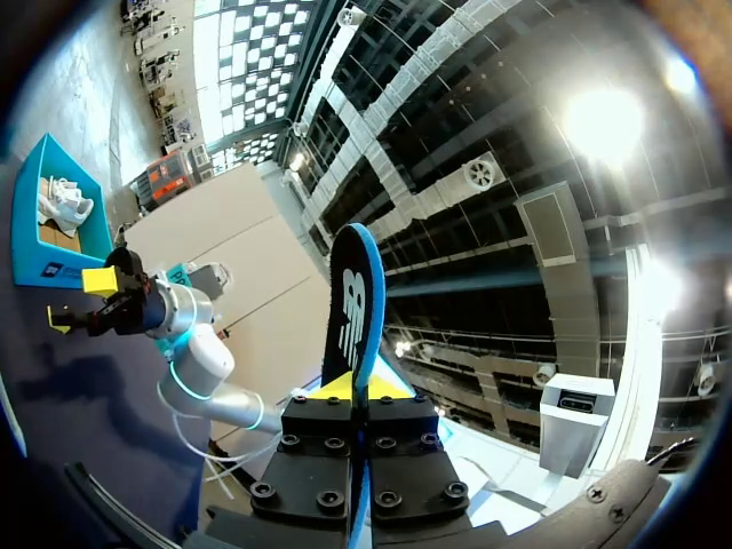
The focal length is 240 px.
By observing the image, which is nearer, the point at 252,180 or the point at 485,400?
the point at 252,180

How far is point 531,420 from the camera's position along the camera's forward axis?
4893 millimetres

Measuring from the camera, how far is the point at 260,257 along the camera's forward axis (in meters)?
2.10

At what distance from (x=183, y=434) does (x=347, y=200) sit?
7.68m

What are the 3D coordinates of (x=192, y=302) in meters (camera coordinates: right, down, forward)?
(-0.309, 0.040, 0.357)

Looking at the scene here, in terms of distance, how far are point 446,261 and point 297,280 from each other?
4694 millimetres

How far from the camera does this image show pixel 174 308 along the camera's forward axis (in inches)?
11.33

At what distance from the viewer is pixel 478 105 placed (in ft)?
10.77

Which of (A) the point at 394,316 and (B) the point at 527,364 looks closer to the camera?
(B) the point at 527,364

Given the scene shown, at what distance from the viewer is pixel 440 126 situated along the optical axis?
4.13 metres

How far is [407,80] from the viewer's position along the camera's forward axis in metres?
3.58

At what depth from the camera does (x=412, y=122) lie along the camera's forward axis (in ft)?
14.96

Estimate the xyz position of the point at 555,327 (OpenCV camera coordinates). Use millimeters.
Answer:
(4036, 997, 3855)

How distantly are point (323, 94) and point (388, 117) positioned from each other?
2448 mm

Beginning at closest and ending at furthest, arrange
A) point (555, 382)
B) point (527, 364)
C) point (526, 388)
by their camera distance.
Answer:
1. point (555, 382)
2. point (527, 364)
3. point (526, 388)

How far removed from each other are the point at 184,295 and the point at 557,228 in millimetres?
4805

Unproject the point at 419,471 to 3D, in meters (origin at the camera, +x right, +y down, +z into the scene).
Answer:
(0.016, 0.056, 0.053)

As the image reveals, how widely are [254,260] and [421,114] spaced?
465.9 centimetres

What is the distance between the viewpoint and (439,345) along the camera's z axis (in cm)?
712.2

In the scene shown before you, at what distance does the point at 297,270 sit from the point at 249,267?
458 millimetres

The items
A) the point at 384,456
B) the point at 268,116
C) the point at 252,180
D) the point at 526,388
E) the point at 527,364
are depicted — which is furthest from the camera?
the point at 268,116

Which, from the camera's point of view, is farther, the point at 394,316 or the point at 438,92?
the point at 394,316

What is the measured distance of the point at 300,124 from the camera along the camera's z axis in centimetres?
664.8
